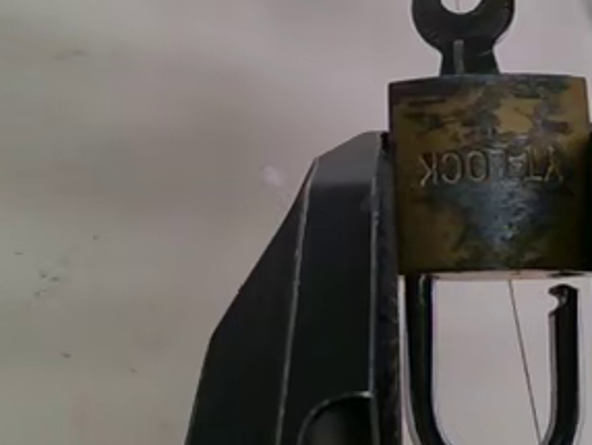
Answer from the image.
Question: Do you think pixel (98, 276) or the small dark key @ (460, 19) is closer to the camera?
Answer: The small dark key @ (460, 19) sits closer.

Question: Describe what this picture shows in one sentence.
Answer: A worn brass-coloured padlock with its shackle open and a dark key in it appears upside down next to a black gripper finger, above a pale surface.

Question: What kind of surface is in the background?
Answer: It is a plain, pale surface with a few small dark specks.

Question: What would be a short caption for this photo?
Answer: Open padlock beside a black gripper

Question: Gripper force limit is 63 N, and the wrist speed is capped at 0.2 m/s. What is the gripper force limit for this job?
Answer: 63 N

